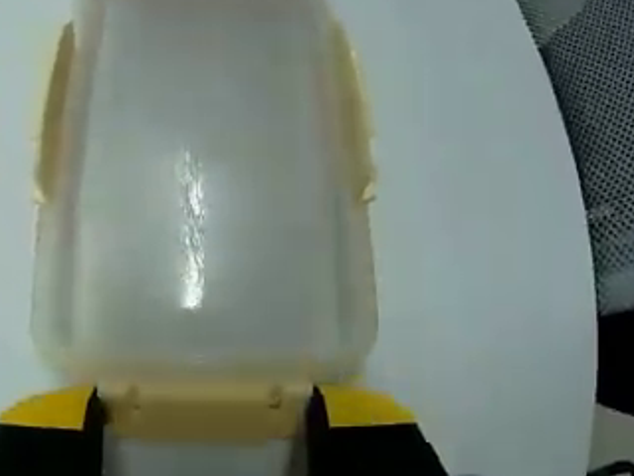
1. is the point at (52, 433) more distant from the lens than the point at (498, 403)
no
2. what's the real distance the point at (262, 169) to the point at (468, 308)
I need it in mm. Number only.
95
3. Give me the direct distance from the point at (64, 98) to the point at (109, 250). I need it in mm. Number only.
65
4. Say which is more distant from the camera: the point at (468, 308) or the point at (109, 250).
point at (468, 308)
